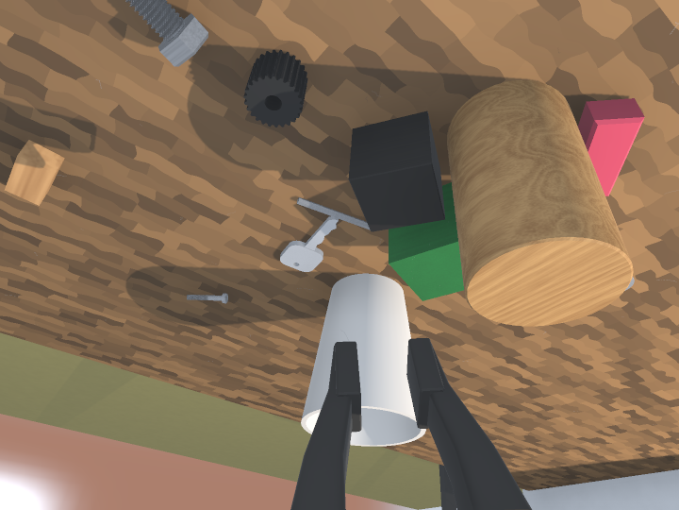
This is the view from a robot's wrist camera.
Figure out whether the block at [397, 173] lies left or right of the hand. right
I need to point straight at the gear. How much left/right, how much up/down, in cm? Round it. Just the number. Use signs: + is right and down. (-4, -8)
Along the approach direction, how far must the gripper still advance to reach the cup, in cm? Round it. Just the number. 8
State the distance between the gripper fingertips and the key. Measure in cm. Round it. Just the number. 14
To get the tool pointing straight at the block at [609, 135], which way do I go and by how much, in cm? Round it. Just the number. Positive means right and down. (10, -6)
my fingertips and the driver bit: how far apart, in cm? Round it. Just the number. 12
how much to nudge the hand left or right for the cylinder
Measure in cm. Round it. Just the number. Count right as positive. 5
